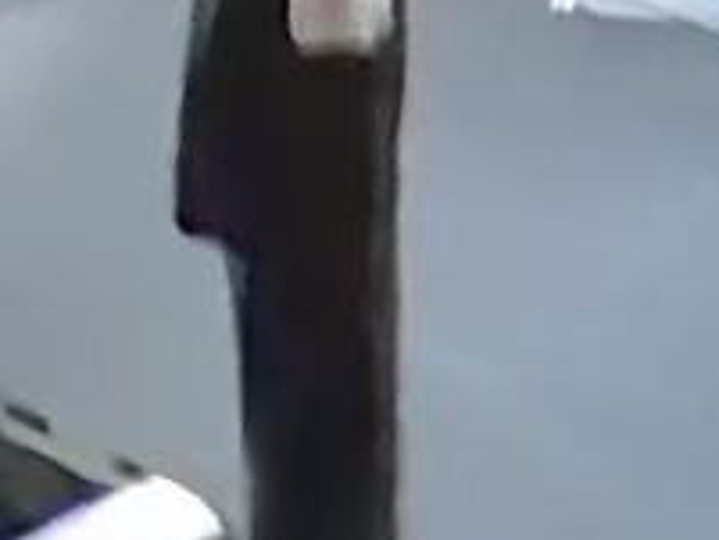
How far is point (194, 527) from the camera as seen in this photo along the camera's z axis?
0.481 metres

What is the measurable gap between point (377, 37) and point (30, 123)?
0.665 m

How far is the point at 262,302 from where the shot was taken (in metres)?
0.434

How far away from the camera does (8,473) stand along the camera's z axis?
1.697 ft

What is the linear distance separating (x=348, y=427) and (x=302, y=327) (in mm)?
26

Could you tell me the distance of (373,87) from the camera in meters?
0.397

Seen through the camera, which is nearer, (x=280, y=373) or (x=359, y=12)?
(x=359, y=12)

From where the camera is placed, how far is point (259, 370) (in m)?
0.441

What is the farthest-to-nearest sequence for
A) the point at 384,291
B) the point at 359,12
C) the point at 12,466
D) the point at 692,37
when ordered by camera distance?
1. the point at 692,37
2. the point at 12,466
3. the point at 384,291
4. the point at 359,12

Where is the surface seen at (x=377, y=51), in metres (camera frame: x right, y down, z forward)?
(0.003, -0.041, 0.391)

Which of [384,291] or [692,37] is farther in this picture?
[692,37]

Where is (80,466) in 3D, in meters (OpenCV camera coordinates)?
(-0.067, 0.047, 0.505)

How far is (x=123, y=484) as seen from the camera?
48.8 centimetres

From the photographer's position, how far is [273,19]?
0.389 m

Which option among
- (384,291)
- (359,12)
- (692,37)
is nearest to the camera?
(359,12)

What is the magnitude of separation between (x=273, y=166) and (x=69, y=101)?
2.015 feet

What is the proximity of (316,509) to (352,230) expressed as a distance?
0.069 meters

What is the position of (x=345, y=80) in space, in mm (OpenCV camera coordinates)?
(-3, -36, 396)

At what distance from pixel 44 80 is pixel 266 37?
26.05 inches

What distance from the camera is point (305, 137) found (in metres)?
0.408

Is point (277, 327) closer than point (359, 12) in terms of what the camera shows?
No

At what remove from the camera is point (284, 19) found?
38.9cm
